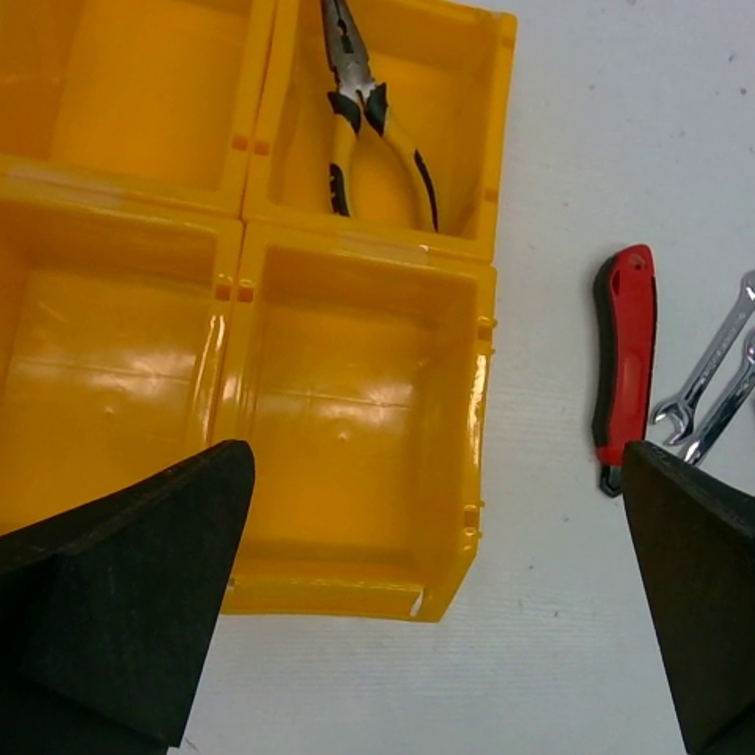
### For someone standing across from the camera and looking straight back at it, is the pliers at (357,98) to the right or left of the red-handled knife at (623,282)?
right

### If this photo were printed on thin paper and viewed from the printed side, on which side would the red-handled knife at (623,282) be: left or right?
right

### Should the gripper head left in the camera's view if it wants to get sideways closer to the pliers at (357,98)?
yes

